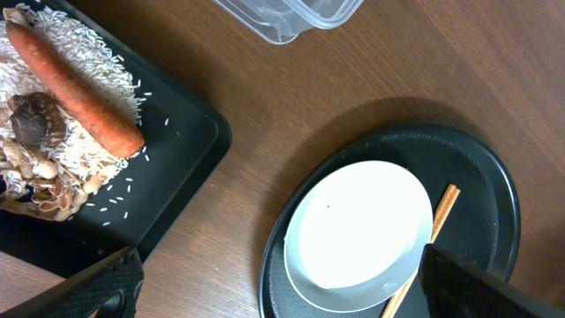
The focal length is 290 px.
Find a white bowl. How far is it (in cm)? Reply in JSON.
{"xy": [359, 230], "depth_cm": 34.3}
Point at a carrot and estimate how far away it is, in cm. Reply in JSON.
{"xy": [112, 131], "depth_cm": 22.6}
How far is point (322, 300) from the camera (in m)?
0.341
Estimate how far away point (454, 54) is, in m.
0.331
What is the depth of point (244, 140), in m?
0.291
